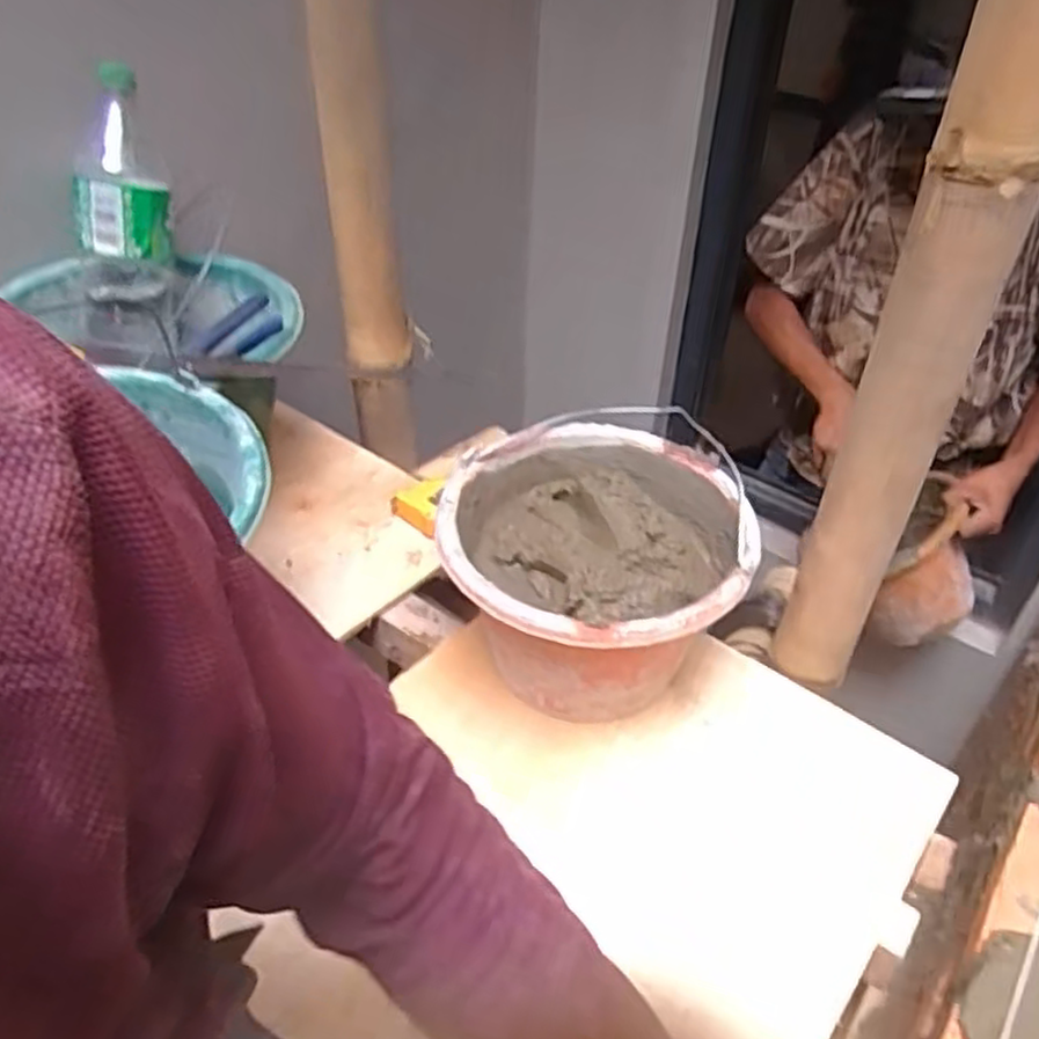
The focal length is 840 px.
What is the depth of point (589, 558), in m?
0.623
